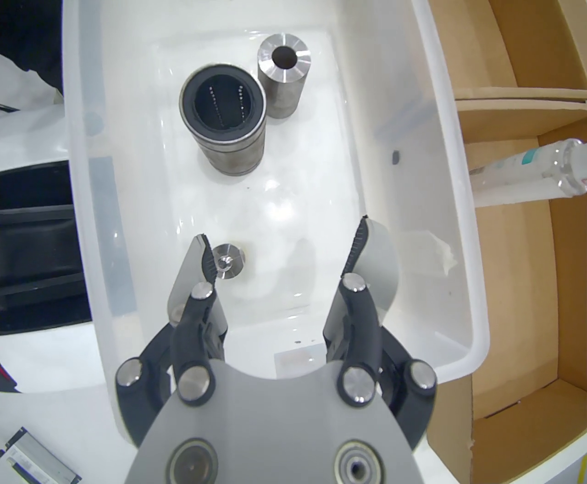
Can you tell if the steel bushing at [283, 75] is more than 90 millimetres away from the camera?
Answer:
yes
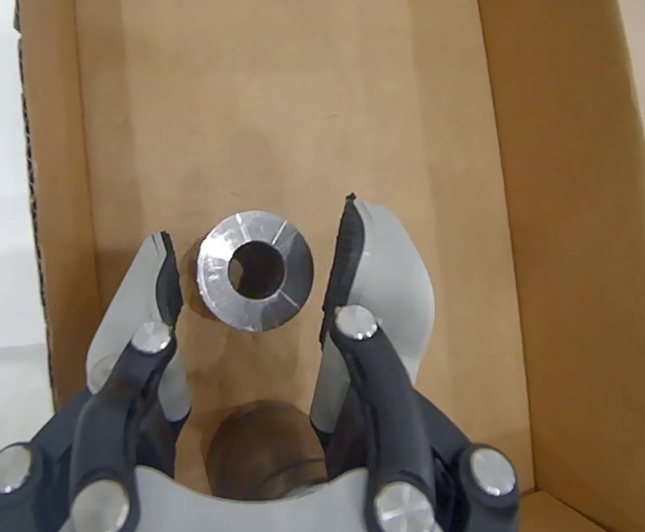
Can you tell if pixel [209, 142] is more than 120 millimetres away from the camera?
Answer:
yes
